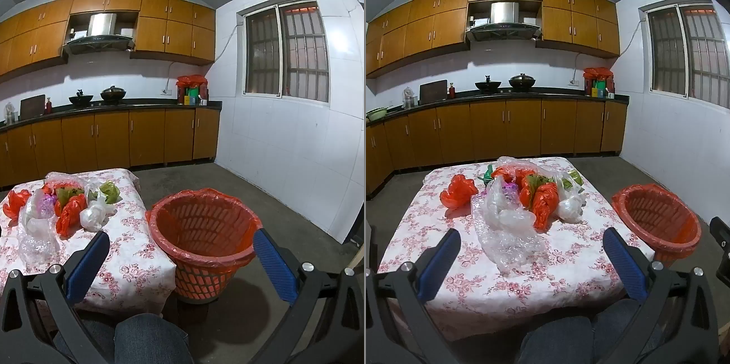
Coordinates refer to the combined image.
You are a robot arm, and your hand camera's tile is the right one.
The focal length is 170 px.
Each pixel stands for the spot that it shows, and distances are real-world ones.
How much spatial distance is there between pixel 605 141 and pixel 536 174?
6.311 feet

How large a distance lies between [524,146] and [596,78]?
1.407 m

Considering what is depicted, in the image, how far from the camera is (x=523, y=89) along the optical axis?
5.888 ft

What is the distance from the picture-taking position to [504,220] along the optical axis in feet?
0.966

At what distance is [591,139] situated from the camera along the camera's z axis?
2.051 metres

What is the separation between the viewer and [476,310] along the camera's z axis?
0.629 feet

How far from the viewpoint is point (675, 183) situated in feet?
4.639

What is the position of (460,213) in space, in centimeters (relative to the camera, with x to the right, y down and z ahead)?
(-20.9, 7.8, 37.2)

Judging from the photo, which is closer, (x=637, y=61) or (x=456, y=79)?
(x=637, y=61)

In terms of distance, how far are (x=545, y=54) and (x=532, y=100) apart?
92.8 cm

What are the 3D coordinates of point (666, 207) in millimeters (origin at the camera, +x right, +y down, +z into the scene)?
(418, 89, 492)

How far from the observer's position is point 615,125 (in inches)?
80.31

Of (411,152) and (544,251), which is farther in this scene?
(411,152)

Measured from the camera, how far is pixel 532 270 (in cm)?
25.8

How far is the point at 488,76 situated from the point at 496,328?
2049 mm

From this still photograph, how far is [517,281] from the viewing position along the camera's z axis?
0.237 m

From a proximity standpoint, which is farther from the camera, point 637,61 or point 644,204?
point 637,61
